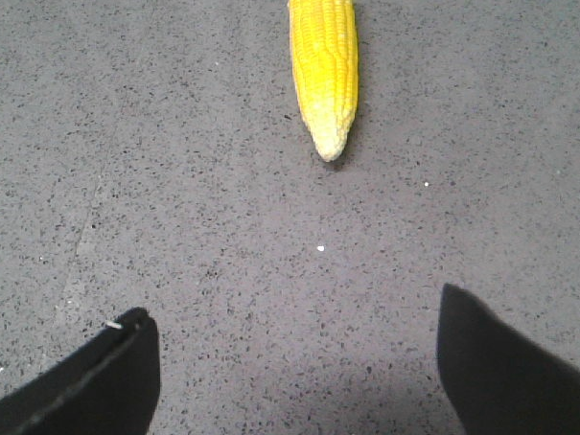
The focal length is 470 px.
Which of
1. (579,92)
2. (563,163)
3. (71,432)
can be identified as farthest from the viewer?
(579,92)

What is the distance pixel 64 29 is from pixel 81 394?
402 mm

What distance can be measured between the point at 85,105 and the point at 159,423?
23.4 cm

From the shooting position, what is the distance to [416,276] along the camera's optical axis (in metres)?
0.281

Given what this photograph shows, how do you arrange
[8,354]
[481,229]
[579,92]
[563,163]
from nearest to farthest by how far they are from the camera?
[8,354], [481,229], [563,163], [579,92]

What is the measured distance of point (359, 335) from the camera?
0.861 feet

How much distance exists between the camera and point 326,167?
0.324 meters

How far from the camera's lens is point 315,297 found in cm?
27.4

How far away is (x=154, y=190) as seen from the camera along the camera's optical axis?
0.313 meters

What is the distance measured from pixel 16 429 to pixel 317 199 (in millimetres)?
252

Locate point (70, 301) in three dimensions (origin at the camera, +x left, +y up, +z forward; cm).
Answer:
(12.5, -4.8, 27.3)

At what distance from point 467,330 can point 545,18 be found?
412mm

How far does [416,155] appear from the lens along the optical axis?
0.329 metres

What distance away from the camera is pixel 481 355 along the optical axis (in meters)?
0.095

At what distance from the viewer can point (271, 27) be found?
0.404 metres

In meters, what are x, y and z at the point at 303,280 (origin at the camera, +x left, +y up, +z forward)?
(-0.008, -0.037, 0.280)

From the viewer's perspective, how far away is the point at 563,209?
306mm

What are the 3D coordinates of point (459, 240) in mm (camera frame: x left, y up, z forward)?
(-105, -15, 294)

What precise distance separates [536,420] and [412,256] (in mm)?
216

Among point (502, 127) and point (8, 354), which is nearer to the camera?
point (8, 354)

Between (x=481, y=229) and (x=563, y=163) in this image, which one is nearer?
(x=481, y=229)

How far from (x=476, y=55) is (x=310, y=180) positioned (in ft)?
0.617

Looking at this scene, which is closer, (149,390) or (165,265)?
(149,390)
